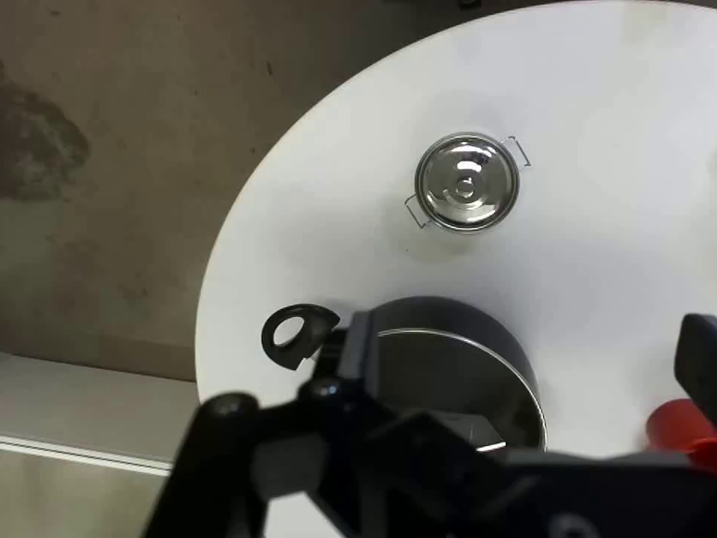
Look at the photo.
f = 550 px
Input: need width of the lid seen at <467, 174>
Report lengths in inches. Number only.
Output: 4.0
